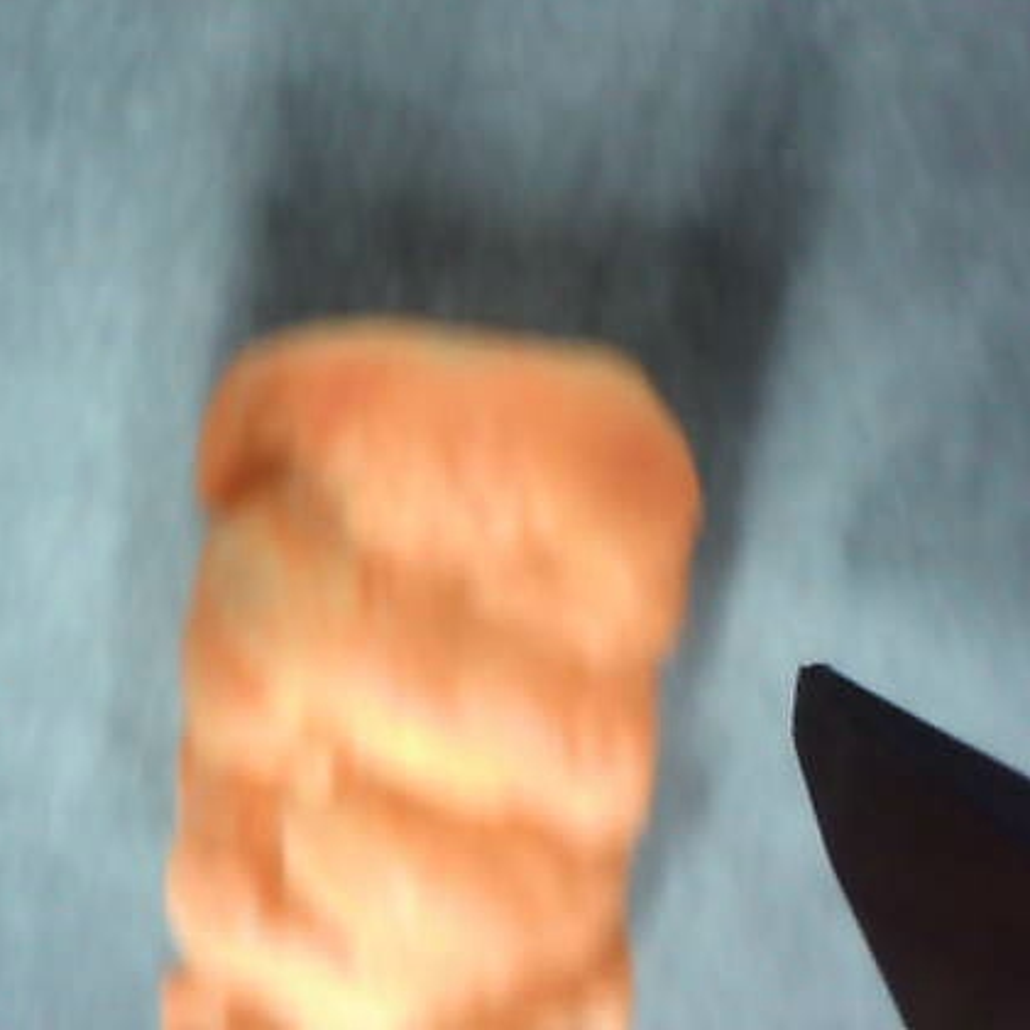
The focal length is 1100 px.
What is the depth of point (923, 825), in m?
0.096
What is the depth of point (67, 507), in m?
0.159
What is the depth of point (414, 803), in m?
0.113
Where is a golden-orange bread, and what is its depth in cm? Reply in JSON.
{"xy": [517, 466], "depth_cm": 11.2}
